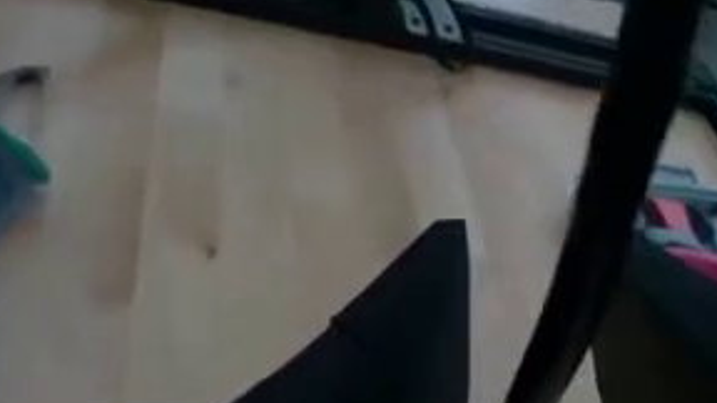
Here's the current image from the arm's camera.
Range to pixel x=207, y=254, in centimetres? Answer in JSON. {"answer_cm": 45.9}
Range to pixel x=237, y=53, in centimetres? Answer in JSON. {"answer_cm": 59.0}
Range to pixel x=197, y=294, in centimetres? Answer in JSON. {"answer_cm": 43.9}
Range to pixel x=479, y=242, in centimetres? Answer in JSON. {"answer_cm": 53.1}
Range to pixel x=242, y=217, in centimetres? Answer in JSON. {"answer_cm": 48.5}
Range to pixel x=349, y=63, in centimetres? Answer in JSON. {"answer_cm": 62.7}
